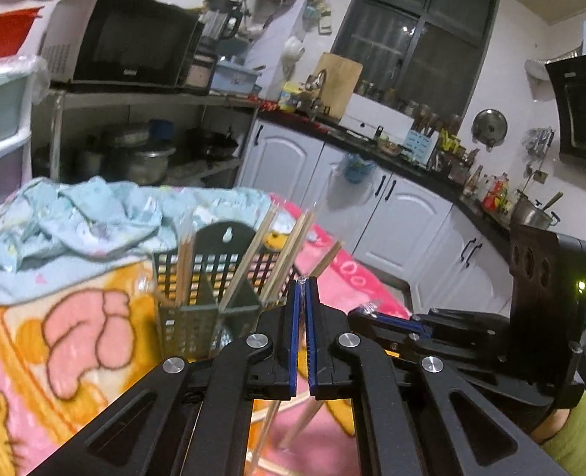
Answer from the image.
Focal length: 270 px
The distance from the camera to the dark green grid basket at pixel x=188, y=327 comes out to 25 centimeters.
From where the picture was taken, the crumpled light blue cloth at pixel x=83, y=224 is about 36 centimeters away.
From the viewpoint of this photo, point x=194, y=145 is 130 centimeters away.
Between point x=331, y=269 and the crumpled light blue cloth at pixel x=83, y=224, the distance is 51 centimeters.
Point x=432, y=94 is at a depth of 161 centimeters.
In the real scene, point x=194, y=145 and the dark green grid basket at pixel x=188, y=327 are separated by 127 centimeters, point to point.
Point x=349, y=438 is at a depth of 26 centimeters.
